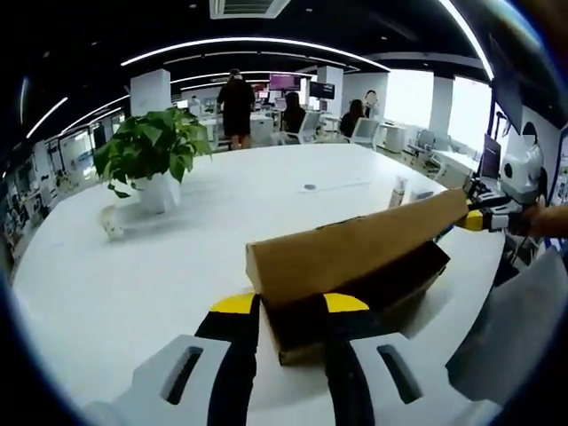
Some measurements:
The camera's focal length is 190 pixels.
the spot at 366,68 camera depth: 182.9 in.
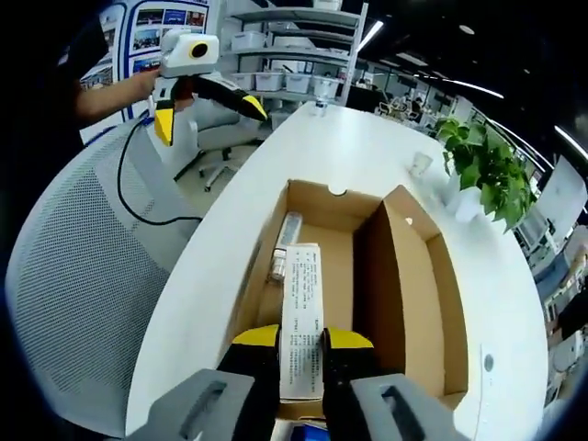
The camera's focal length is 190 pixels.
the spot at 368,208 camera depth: 11.7 in.
